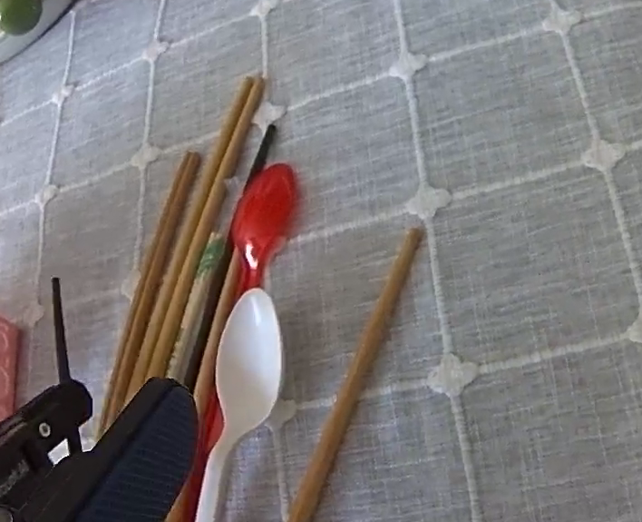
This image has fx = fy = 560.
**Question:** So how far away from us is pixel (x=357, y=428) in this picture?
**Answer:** Around 21.5 centimeters.

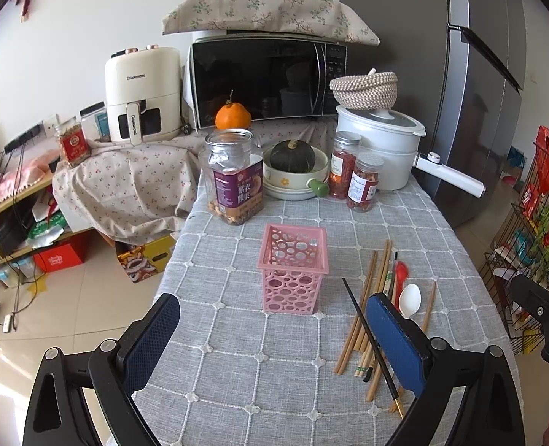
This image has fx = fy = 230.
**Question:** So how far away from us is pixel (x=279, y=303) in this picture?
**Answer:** Around 28.6 centimeters.

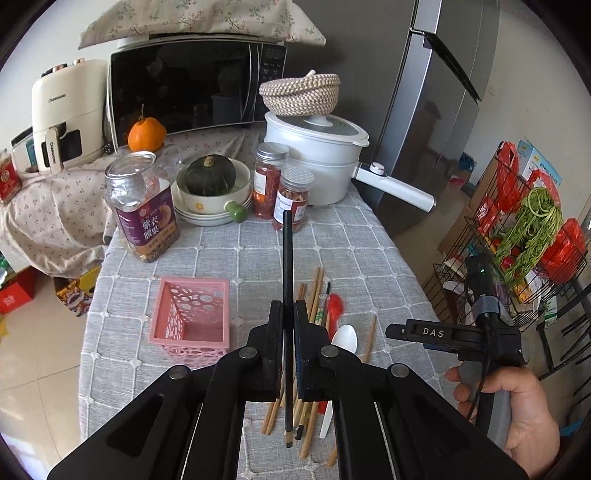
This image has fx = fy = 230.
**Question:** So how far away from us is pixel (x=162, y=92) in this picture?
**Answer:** Around 36.2 centimeters.

